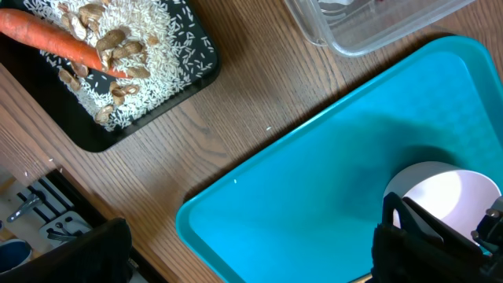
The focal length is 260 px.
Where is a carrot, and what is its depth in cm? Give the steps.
Pixel: (32, 31)
Opposite edges: (46, 51), (56, 27)
Apparent span = sqrt((56 - 46)**2 + (51 - 27)**2) = 26 px
Real span ~ 2.7 cm
Distance = focal length * real span / apparent span = 260 * 2.7 / 26 = 27.0 cm
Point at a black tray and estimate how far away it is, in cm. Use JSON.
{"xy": [21, 59], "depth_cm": 27.3}
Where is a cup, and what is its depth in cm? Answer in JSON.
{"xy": [457, 192], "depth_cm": 32.5}
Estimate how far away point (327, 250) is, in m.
0.368
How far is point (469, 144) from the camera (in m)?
0.305
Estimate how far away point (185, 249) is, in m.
0.376
